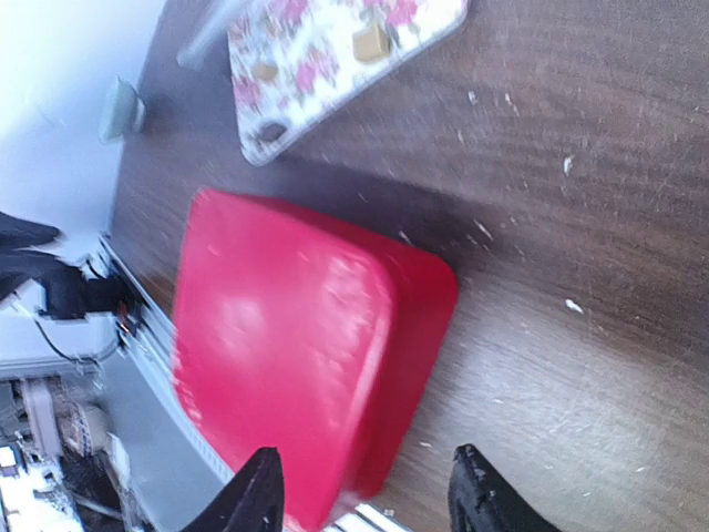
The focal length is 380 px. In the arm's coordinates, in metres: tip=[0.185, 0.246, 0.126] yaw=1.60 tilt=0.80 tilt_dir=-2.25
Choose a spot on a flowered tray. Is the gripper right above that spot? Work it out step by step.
Flowered tray: at (299, 36)
Going straight down, the gripper lands at: (501, 377)
Gap right in the image ≈ -0.141 m
Gap up in the image ≈ 0.261 m
Image right, in the arm's axes = (cos(yaw), sin(yaw)) = (cos(1.60), sin(1.60)) = (-0.029, 1.000)
Image up, in the arm's axes = (-sin(yaw), cos(yaw)) = (-1.000, -0.029)
Move = gap right × image right + gap up × image up = -0.141 × (-0.029, 1.000) + 0.261 × (-1.000, -0.029) = (-0.257, -0.149) m
New position = tip + move = (0.185, 0.246) + (-0.257, -0.149) = (-0.072, 0.097) m
Distance to move = √((-0.257)² + (-0.149)²) = 0.297 m
Lined up (within 0.02 m)? 0.297 ≥ 0.02, so no
